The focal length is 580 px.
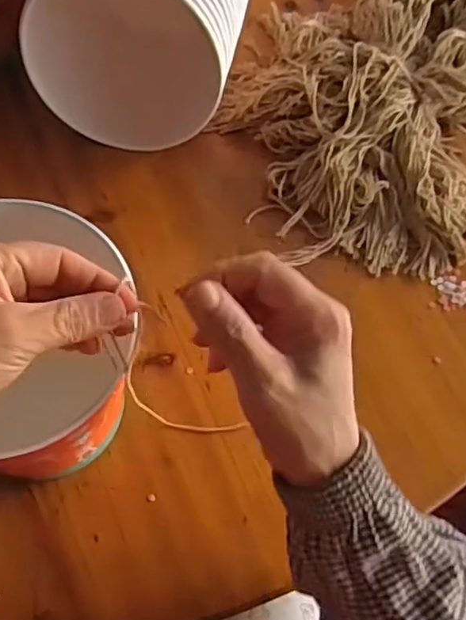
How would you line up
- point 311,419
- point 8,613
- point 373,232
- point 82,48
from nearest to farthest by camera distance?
1. point 311,419
2. point 8,613
3. point 82,48
4. point 373,232

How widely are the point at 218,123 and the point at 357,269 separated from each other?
19.1 centimetres

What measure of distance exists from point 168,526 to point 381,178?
1.124ft

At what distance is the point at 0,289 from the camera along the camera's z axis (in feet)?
0.82

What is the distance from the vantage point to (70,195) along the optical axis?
51.6 cm

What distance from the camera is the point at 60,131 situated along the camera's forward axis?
55.5cm

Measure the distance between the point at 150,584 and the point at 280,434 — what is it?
7.13 inches

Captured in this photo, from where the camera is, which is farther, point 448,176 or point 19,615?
point 448,176

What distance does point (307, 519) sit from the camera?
292 mm

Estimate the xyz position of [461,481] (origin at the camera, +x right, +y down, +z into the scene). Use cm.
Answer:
(16.2, 12.7, 44.1)

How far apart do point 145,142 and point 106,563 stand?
344mm

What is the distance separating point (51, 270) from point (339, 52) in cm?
39.7

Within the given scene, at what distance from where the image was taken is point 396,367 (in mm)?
481

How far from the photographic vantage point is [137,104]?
491 mm

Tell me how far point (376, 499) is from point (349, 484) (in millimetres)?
17

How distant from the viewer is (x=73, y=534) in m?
0.38

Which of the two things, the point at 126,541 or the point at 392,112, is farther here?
the point at 392,112

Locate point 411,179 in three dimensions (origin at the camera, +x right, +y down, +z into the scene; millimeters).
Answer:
(143, -104, 537)

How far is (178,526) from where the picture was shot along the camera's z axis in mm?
396

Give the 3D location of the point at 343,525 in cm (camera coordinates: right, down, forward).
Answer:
(5.2, 10.5, 28.0)

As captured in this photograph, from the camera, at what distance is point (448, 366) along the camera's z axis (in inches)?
18.92

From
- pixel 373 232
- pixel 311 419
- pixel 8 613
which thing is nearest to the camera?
pixel 311 419

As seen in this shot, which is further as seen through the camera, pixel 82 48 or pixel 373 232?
pixel 373 232
